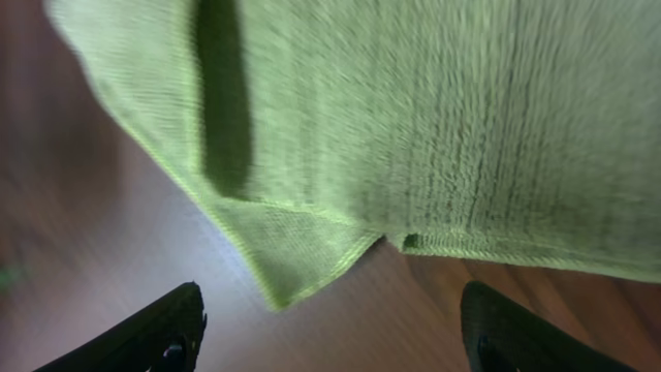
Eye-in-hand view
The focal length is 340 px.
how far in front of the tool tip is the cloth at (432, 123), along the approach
Roughly 70 mm.
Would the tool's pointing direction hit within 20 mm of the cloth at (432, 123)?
Nope.
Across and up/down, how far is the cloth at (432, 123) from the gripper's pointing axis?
Right by 44 mm / up by 35 mm.
